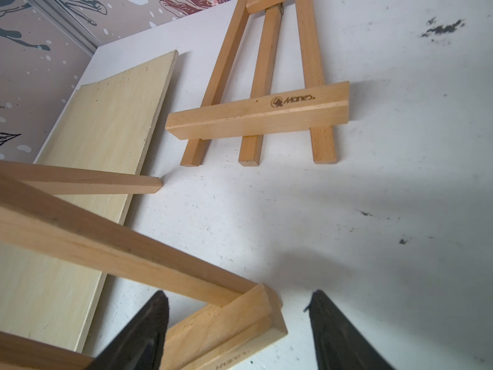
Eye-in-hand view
Along the approach vector, what's the offset from the TCP to the small wooden easel at column 313, row 108? Answer: about 11.1 centimetres
Work out how far left or right the small wooden easel at column 313, row 108 is from the claw. Answer: 5.8 centimetres right
how far forward must the claw go to be level with the plywood board at column 38, row 292 Answer: about 14.0 centimetres
Relative to where the hand is now, is the plywood board at column 38, row 292 left or right? Answer: left
